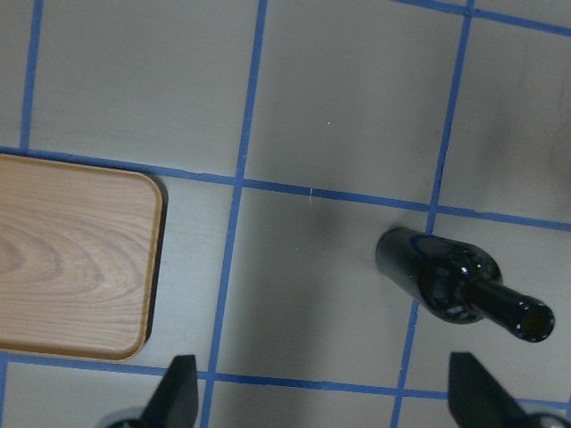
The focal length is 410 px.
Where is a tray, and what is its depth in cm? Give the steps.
Location: (82, 226)
Edge pixels: (65, 355), (83, 166)
Size in pixels = sqrt((83 - 65)^2 + (355 - 166)^2) = 190 px
Actual size ≈ 22.5 cm
Depth = focal length * actual size / size in pixels = 410 * 22.5 / 190 = 48.6 cm
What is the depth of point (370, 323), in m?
0.52
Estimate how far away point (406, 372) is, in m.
0.53
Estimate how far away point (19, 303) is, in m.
0.48
